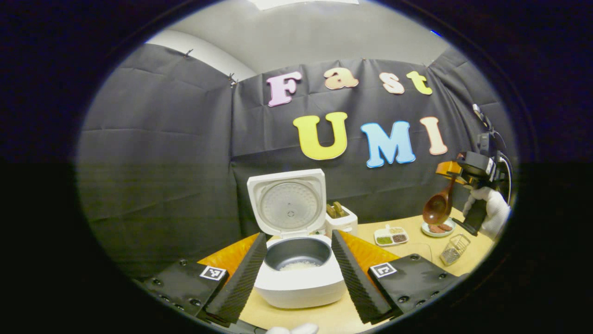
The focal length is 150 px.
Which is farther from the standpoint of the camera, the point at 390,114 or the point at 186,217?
the point at 390,114

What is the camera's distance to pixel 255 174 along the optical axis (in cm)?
107.5

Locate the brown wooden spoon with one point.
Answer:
[438,209]

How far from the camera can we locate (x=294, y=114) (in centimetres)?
100.8

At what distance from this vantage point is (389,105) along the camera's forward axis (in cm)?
81.2

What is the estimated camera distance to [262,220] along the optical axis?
0.52 m

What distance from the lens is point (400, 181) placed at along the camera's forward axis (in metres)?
0.83

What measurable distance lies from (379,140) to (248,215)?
1.16 metres

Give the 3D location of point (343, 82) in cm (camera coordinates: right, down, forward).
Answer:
(35.3, -74.5, 90.5)

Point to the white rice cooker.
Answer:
(301, 289)

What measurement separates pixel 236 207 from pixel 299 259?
2.539 ft

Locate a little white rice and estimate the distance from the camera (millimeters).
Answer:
[299, 266], 445 millimeters

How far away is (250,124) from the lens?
1.09 meters

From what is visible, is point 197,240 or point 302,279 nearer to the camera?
point 302,279

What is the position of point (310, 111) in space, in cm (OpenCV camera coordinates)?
(10.0, -46.5, 97.6)

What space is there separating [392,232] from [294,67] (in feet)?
5.11

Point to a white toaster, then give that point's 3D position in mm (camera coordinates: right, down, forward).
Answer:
(341,221), at (199, 267, 603)

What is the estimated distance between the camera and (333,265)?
0.33 metres

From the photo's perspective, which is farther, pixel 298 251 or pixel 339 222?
pixel 339 222

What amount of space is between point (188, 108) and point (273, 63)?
248.6cm

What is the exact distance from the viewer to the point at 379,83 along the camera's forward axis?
81.5 cm

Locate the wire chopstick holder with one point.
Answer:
[454,249]
